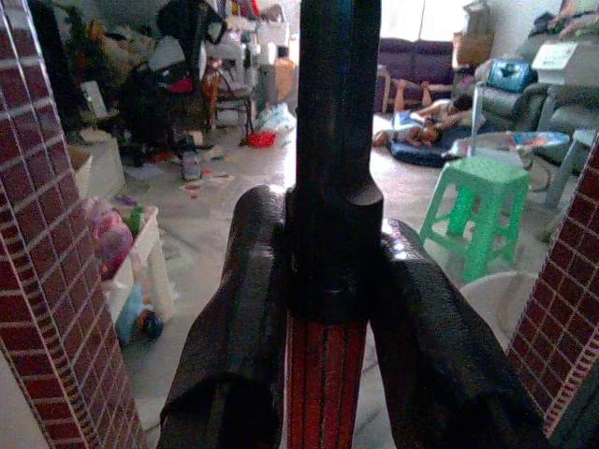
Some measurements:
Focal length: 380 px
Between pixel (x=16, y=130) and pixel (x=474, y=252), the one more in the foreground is pixel (x=16, y=130).
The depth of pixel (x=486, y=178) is 143.5cm.
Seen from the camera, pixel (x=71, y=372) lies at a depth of 56.3cm.
